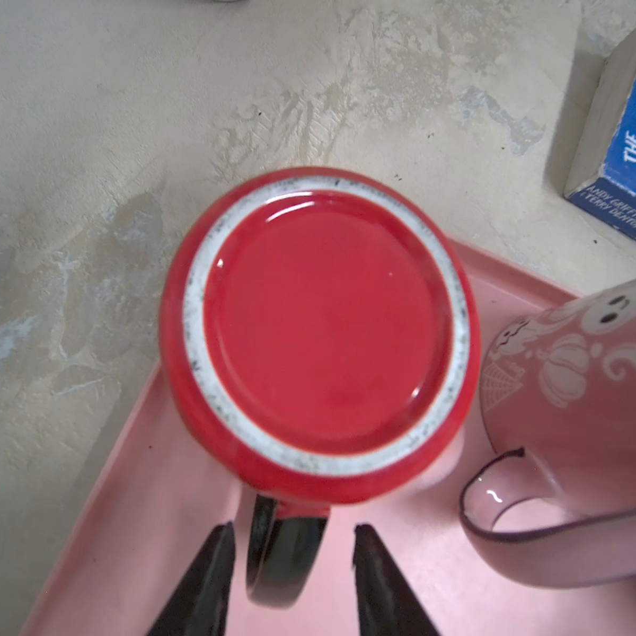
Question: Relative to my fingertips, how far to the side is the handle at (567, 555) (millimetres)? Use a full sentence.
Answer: The lateral shift required before the jaws line up with the handle at (567, 555) is 78 mm to the right.

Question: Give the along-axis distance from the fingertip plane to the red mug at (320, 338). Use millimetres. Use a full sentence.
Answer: In the pointing direction, the distance still to close between the jaws and the red mug at (320, 338) is 11 mm.

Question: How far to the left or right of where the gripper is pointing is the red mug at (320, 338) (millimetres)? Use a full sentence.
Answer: The TCP must translate sideways to align with the red mug at (320, 338), by 7 mm to the right.

